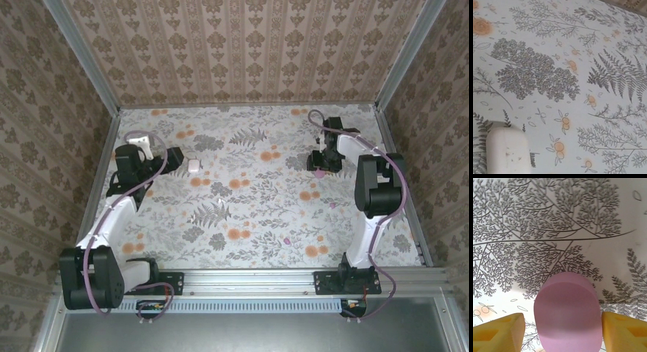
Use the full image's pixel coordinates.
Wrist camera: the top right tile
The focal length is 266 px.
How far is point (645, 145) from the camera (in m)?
0.38
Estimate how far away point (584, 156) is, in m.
0.32
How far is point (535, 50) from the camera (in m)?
0.37
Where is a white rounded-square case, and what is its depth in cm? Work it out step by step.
Pixel: (507, 156)
Endpoints: (487, 159), (529, 155)
Size in pixels = √((529 - 487)² + (159 - 155)²) = 42 px
Physical size ≈ 4.3 cm
Depth = focal length × physical size / size in pixels = 266 × 4.3 / 42 = 27.2 cm
